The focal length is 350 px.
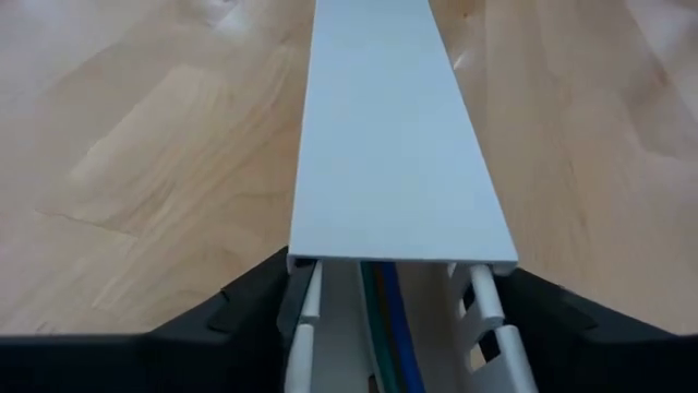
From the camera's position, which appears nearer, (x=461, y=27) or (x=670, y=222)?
(x=670, y=222)

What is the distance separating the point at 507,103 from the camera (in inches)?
8.20

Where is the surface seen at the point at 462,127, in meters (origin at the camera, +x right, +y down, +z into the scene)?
(0.036, -0.023, 0.113)

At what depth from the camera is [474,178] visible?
9.8 cm

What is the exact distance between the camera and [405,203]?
0.302 feet

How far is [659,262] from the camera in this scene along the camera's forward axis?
14.4 centimetres

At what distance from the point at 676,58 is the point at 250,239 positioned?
13.60 inches

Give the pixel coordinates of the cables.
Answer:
(382, 318)

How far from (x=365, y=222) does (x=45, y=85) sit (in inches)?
7.30

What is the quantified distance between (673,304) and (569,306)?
0.339ft

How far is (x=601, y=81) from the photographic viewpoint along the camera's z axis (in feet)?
0.780

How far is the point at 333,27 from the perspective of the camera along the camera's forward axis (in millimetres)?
149

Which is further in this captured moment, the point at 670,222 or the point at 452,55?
the point at 452,55

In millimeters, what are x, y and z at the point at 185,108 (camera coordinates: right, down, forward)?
(-82, -45, 174)

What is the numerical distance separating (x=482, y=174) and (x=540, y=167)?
3.76 inches

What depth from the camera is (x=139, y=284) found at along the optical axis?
11.6cm

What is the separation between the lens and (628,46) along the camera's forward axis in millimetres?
278

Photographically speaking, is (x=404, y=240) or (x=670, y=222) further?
(x=670, y=222)
